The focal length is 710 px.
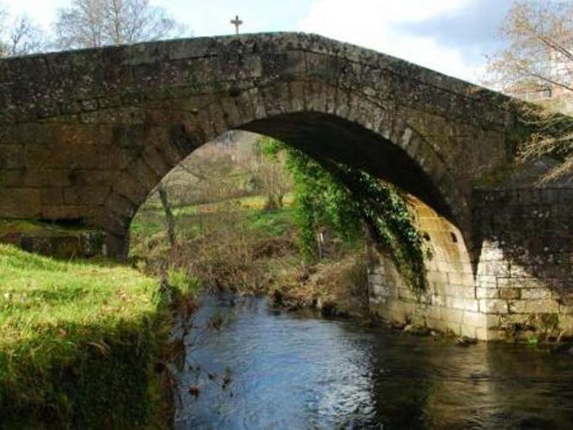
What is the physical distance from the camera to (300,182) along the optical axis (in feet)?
59.4

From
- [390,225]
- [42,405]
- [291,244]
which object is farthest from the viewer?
[291,244]

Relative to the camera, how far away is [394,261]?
13901 millimetres

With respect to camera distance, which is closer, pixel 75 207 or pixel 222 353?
pixel 75 207

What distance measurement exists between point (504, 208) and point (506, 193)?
9.9 inches

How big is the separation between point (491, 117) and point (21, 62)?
7318 millimetres

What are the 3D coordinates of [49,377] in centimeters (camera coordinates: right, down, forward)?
(-92, 63, 274)

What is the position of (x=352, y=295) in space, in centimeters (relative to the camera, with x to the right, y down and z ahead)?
(146, 180, 1577)

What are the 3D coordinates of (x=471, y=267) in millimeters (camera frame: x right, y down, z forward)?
(3004, 844, 11491)

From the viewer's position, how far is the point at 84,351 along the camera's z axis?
2.96 m

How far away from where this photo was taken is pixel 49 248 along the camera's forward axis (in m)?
6.48

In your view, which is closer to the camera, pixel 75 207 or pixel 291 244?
pixel 75 207

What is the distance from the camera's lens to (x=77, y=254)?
664 centimetres

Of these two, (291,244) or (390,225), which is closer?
(390,225)

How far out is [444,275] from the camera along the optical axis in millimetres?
12310

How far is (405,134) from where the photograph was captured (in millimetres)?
10438

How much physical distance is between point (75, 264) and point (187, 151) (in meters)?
2.91

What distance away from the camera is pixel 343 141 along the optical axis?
36.5 ft

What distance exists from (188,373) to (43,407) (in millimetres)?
6718

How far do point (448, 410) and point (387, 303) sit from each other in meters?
6.18

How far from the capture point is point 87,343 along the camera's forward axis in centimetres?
300

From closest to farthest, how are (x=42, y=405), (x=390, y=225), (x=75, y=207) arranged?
(x=42, y=405) < (x=75, y=207) < (x=390, y=225)

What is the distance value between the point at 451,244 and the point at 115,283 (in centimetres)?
835
